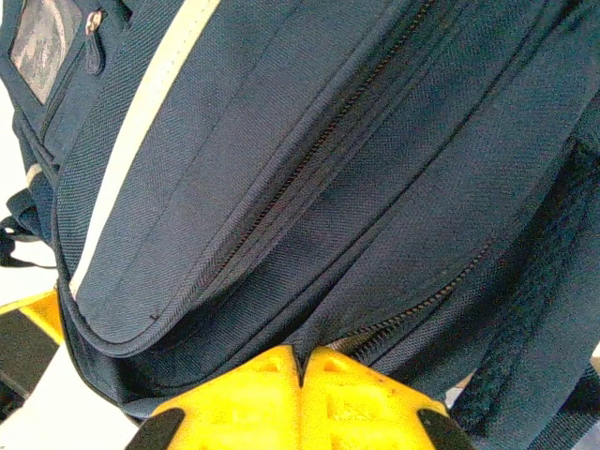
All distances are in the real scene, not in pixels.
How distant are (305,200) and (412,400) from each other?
49mm

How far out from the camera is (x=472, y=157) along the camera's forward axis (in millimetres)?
81

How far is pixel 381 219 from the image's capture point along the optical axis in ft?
0.293

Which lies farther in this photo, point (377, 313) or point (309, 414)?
point (377, 313)

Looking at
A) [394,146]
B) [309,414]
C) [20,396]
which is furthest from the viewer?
[20,396]

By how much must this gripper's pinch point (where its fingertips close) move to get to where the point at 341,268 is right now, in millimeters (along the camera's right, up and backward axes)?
(10, 25, -3)

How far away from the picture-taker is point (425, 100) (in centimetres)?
8.1

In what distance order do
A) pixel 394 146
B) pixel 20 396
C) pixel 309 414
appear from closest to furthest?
1. pixel 309 414
2. pixel 394 146
3. pixel 20 396

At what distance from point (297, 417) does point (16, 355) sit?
244mm

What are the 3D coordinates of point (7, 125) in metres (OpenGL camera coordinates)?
(-0.361, 0.128, -0.450)

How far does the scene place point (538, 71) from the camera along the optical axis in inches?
3.08

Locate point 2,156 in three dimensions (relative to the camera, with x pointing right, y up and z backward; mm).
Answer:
(-392, 96, -480)

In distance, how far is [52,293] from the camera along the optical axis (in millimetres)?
260

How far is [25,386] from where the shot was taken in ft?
0.746

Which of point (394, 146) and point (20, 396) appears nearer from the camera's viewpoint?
point (394, 146)

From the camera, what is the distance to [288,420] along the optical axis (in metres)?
0.061

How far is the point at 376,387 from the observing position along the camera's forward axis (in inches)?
2.77

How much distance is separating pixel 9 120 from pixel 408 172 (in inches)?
21.17

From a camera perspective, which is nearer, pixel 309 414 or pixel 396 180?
pixel 309 414

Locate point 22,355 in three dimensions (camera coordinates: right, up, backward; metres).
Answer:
(-0.174, -0.080, -0.229)

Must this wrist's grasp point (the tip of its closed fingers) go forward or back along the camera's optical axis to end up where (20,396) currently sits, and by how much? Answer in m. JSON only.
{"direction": "forward", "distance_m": 0.135}

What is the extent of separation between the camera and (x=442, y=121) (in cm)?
8.2

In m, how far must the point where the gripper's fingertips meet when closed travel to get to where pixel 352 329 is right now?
0.016

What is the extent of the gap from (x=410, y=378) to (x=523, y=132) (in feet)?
0.235

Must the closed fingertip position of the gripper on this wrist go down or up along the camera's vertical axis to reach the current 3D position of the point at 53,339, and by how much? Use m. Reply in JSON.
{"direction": "down", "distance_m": 0.038}

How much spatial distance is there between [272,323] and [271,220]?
0.104 ft
